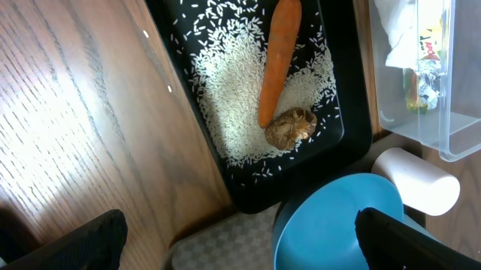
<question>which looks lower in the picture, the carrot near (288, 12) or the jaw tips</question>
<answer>The jaw tips.</answer>
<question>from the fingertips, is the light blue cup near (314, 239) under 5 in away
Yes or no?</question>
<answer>No.</answer>
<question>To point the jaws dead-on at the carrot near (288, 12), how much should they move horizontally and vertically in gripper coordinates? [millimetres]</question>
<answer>44 mm to the right and 76 mm up.</answer>
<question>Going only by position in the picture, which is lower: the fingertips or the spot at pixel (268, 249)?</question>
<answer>The spot at pixel (268, 249).</answer>
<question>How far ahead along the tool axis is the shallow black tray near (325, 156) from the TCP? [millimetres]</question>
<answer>Roughly 210 mm.</answer>
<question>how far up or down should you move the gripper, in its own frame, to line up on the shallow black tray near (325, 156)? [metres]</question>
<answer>0.096 m down.</answer>
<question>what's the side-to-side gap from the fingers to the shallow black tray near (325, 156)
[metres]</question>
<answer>0.111 m to the right.</answer>
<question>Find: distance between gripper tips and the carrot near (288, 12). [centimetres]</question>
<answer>Roughly 21.2 cm.</answer>
